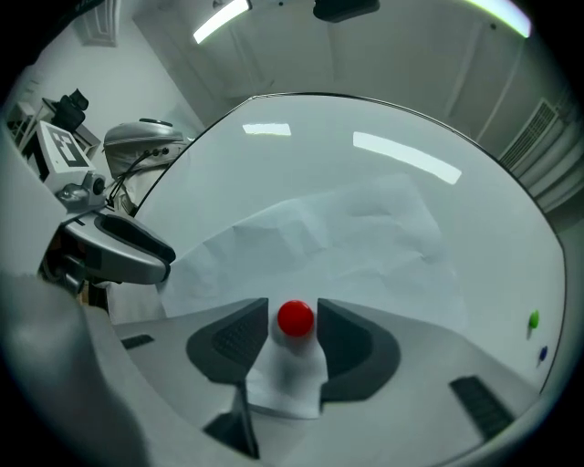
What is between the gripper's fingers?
A small round red object is between the gripper's fingers.
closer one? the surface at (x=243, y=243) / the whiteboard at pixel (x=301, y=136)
surface at (x=243, y=243)
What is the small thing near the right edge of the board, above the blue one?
It is a small green object that looks like a round magnet or pin.
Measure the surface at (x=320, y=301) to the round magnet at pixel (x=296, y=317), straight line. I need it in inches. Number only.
1.0
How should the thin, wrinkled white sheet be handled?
Gently, so it doesn't tear or crease more.
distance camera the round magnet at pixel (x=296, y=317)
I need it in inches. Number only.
4.2
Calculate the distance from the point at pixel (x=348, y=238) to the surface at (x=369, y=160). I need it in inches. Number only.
4.3
